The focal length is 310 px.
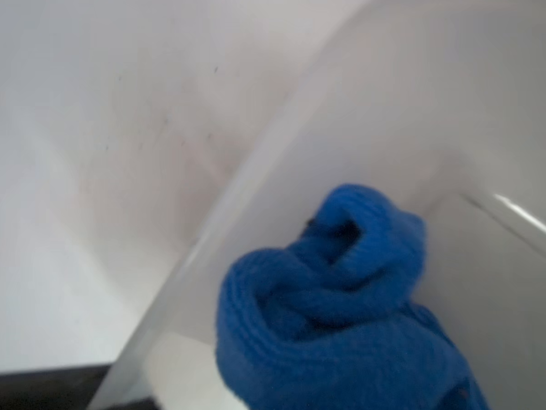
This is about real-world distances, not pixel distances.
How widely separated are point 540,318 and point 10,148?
0.870 feet

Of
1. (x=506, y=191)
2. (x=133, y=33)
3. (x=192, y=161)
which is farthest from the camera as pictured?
(x=133, y=33)

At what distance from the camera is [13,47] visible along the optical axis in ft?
0.652

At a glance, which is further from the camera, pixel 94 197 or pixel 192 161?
pixel 94 197

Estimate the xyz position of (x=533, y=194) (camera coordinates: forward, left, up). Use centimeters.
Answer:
(8.1, -7.1, 0.2)

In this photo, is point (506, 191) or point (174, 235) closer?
point (506, 191)

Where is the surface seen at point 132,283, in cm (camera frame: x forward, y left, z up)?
(14.4, 6.5, -3.4)

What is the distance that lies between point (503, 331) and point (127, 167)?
6.17 inches

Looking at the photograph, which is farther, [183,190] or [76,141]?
[76,141]

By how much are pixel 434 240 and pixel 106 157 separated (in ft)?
0.492

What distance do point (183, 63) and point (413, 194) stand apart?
108 mm

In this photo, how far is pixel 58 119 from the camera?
0.175 metres

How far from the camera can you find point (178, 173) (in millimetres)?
135

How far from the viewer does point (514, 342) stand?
3.20 inches

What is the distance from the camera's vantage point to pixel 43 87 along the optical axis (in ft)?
0.599

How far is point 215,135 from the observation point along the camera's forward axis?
0.419ft

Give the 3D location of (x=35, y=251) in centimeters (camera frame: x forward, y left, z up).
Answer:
(17.8, 13.4, -2.5)

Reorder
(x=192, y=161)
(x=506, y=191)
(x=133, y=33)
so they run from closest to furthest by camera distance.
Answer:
1. (x=506, y=191)
2. (x=192, y=161)
3. (x=133, y=33)

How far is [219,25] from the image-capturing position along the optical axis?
0.427 ft

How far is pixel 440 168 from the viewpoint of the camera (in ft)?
0.297

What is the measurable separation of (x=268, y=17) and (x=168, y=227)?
89 mm

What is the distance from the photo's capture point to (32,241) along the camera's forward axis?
0.589 feet

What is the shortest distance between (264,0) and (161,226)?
0.095 m
